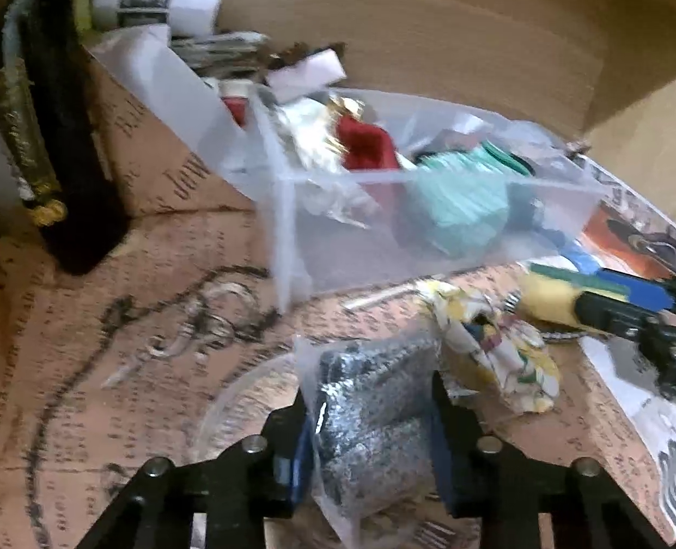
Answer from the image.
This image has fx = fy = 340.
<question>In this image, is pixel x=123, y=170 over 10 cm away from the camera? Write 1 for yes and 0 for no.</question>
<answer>1</answer>
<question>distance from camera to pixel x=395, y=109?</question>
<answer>28.9 cm.</answer>
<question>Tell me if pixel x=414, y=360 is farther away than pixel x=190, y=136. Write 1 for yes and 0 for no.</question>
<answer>0</answer>
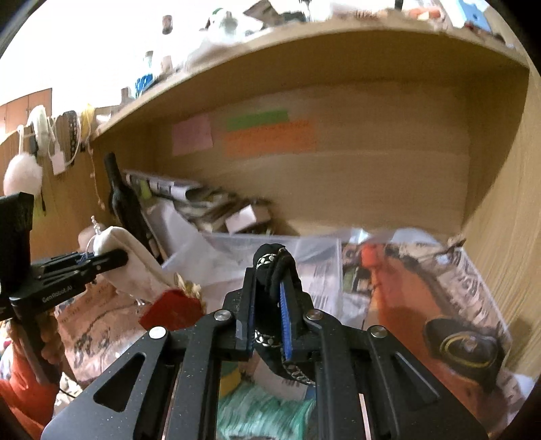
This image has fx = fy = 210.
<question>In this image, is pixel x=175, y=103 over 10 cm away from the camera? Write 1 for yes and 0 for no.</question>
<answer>1</answer>
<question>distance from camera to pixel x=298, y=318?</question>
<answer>7.6 cm.</answer>
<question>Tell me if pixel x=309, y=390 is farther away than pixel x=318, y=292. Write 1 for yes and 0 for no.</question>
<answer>0</answer>
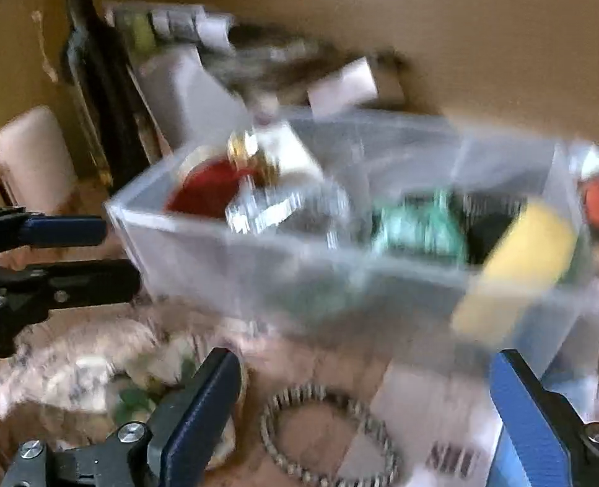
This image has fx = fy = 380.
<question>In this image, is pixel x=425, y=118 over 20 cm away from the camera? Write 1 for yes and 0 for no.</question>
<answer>1</answer>
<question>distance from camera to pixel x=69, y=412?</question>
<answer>18.4 cm.</answer>
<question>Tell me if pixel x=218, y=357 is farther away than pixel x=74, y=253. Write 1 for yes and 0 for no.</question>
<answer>0</answer>
